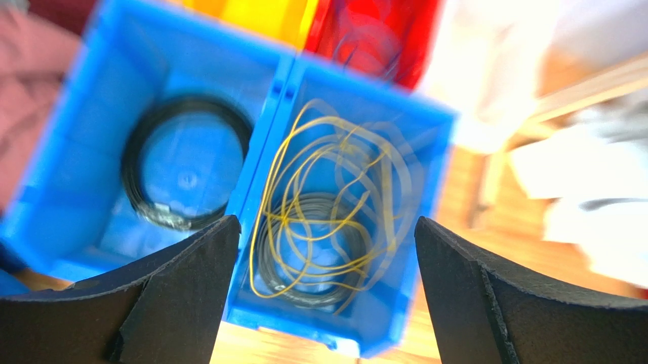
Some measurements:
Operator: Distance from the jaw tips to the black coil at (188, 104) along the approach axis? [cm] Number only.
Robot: 21.0
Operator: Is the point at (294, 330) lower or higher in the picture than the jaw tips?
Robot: lower
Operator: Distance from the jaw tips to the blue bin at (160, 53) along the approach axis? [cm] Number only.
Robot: 21.2
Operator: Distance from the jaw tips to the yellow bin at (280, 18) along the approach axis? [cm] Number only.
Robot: 31.8
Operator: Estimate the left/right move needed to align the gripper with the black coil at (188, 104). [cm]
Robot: left by 15.2
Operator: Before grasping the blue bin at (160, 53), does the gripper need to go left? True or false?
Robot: true
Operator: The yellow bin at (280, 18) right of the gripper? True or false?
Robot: false
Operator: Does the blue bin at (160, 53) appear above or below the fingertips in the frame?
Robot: above
